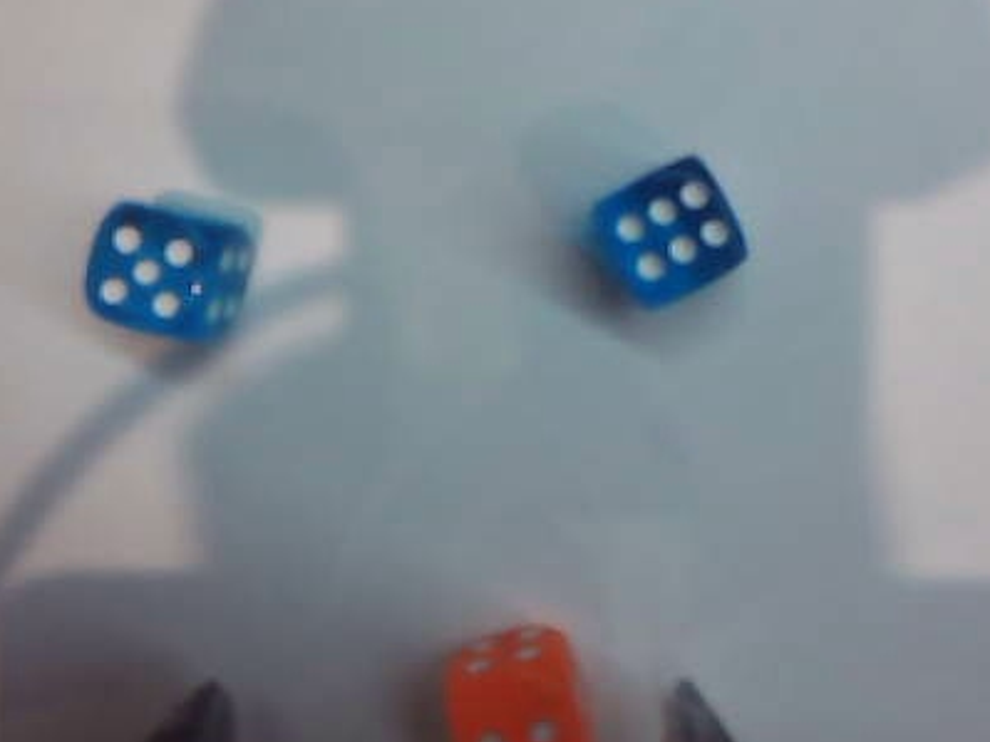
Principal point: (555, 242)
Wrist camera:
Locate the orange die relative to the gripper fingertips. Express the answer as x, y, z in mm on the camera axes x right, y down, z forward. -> (5, 5, 9)
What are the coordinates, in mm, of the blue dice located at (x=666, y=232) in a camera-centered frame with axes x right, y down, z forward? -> (10, -1, 104)
